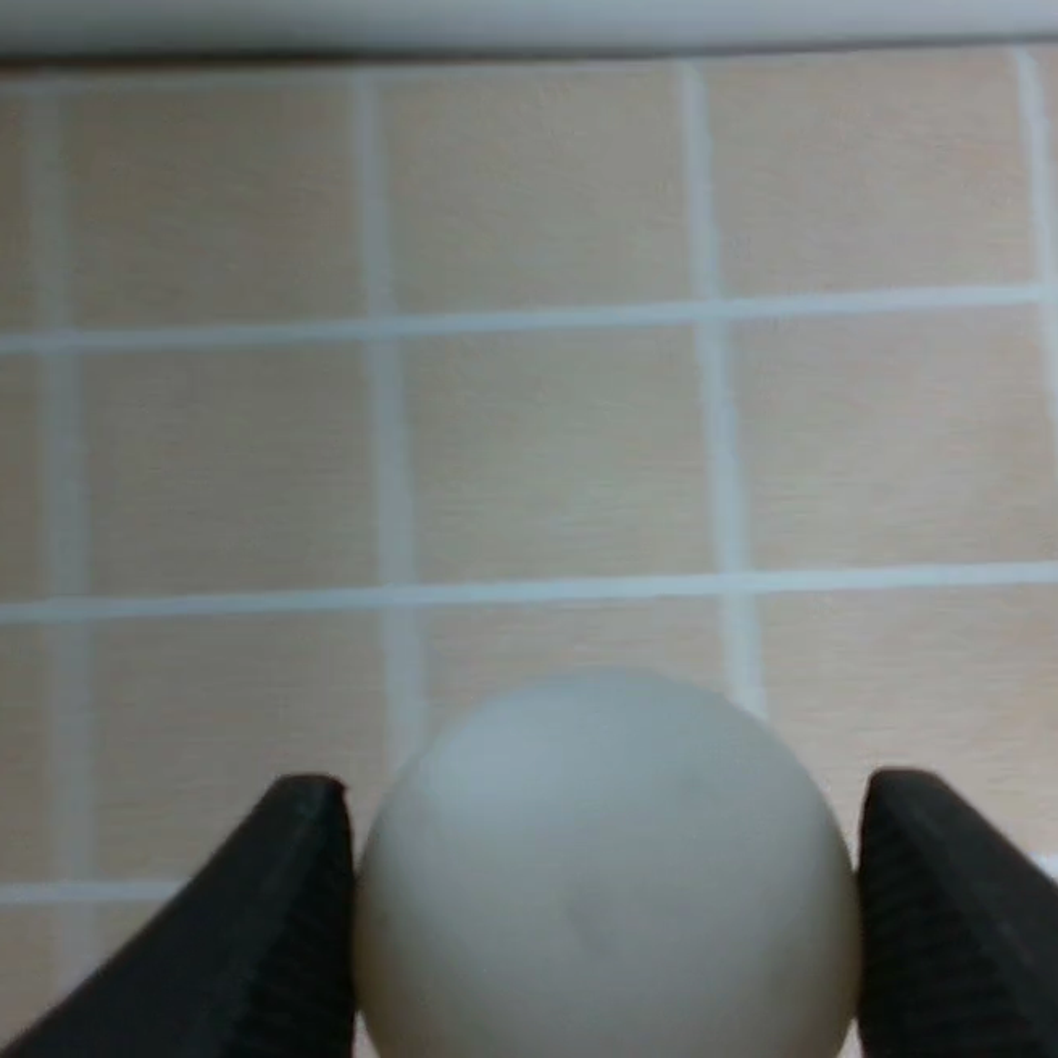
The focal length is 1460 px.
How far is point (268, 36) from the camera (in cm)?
21.5
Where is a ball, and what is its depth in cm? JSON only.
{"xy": [605, 870], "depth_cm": 10.0}
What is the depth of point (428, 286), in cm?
20.9
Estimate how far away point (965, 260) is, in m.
0.205
